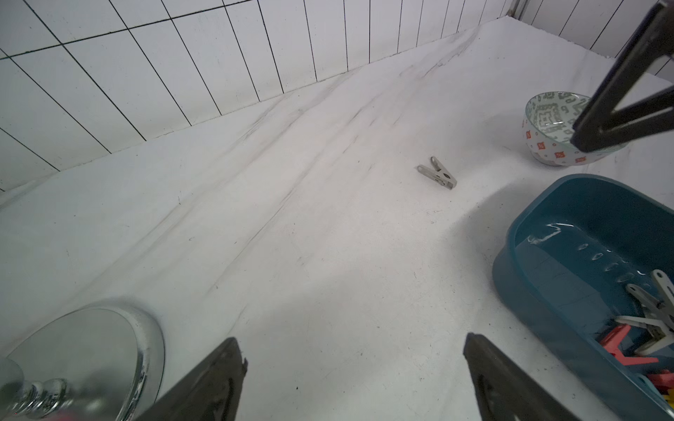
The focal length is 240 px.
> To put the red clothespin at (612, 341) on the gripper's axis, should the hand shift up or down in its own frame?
Down
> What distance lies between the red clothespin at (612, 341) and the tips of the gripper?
Approximately 271 millimetres
